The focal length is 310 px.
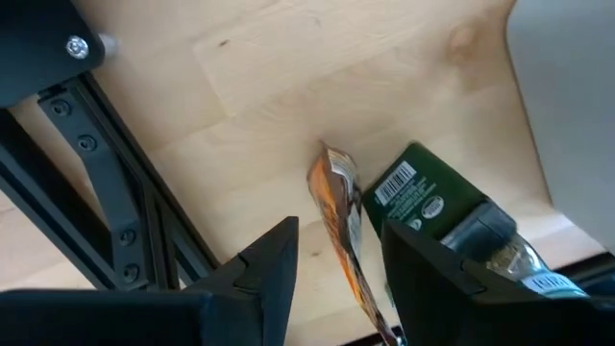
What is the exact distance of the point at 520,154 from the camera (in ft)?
0.738

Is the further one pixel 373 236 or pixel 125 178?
pixel 373 236

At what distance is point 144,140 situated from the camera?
19.2cm

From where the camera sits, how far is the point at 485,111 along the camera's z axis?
8.20 inches

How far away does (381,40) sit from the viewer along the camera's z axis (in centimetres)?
18.3

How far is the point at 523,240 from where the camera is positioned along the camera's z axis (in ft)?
0.514

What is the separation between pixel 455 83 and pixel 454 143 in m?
0.041

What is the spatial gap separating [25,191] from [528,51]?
29.7 cm

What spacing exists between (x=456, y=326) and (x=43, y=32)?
0.197 m

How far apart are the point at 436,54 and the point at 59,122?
0.214 meters

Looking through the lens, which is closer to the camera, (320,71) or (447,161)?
(320,71)

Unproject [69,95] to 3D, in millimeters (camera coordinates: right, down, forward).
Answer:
(-120, -40, 154)

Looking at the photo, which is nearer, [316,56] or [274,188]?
[316,56]

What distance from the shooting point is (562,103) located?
16.3 centimetres

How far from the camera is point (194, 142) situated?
196 millimetres

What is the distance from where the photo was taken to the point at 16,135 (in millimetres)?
172

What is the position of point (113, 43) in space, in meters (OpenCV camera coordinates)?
(-0.108, -0.073, 0.169)

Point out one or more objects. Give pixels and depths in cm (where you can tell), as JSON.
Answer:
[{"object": "thin orange pouch", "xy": [338, 216]}, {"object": "dark green bottle", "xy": [429, 196], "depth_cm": 16.8}]
